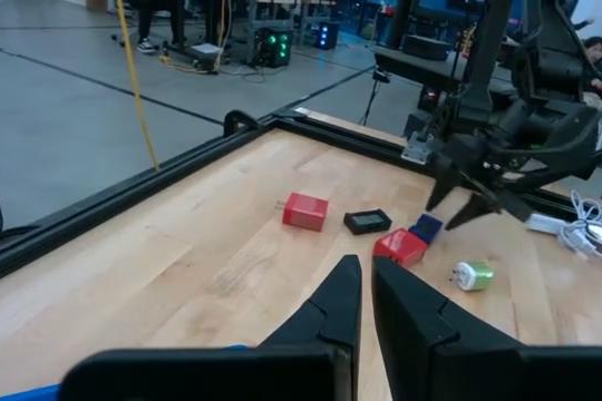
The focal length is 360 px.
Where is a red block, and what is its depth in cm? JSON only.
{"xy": [400, 245], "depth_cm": 46.2}
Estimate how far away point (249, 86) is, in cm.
397.8
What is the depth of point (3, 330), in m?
0.298
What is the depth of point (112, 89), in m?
3.158
